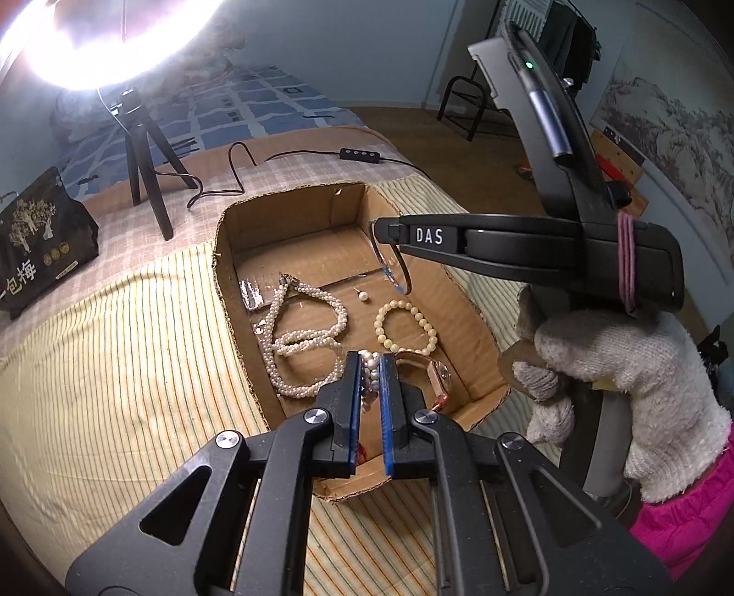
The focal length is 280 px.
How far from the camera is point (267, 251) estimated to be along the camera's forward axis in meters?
0.294

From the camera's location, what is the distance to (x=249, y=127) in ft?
1.760

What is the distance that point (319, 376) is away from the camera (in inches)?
9.00

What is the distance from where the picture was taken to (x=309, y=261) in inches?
11.68

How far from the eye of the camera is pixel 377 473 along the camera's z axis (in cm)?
16.2

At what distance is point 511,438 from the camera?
65 mm

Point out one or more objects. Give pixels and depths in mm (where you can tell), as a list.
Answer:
- cream bead bracelet (405, 327)
- long white pearl necklace (306, 339)
- grey-white pearl bracelet (369, 373)
- rose-gold watch (436, 373): 220 mm
- black tripod (146, 173): 248 mm
- open cardboard box (294, 216): 295 mm

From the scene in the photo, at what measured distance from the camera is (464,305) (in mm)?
232

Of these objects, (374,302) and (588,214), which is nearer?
(588,214)

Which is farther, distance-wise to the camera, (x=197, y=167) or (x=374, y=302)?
(x=197, y=167)

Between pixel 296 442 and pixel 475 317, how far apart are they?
19.3 cm

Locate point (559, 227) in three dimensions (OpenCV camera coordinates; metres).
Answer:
(0.055, -0.018, 0.066)

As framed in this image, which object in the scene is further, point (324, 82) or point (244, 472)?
point (324, 82)

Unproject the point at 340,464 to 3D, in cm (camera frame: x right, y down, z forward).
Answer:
(-0.7, 4.6, 6.4)

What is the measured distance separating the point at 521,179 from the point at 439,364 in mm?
1608

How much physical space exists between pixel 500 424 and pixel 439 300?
13.6 centimetres

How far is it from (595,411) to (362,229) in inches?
11.82

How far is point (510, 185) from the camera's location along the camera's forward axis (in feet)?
4.254
